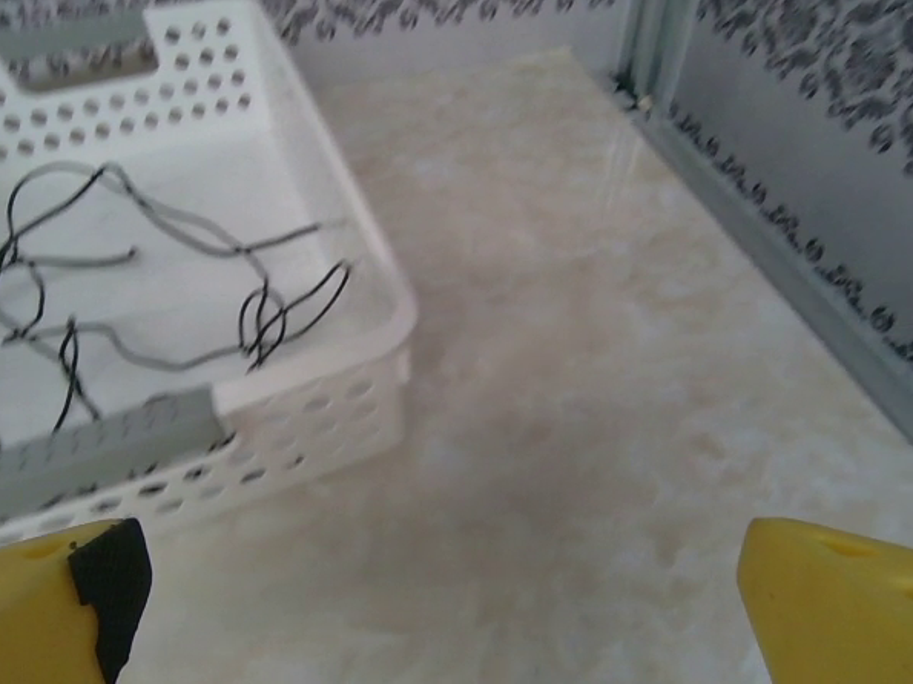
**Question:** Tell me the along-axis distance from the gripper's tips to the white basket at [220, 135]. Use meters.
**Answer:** 0.339 meters.

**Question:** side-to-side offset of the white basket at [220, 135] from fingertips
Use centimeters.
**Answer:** Estimate: 14.4 centimeters left.

